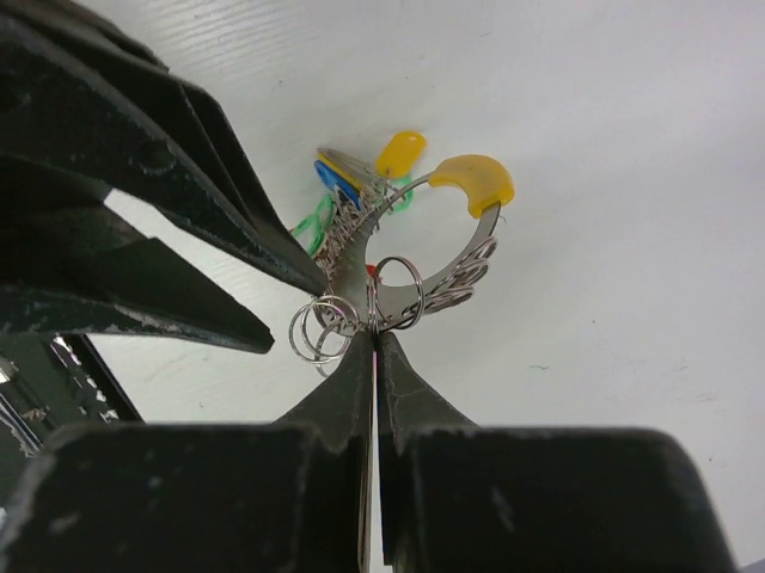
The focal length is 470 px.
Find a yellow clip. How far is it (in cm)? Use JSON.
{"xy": [402, 152], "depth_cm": 31.1}
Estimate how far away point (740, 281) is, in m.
0.40
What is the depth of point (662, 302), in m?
0.39
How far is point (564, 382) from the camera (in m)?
0.40
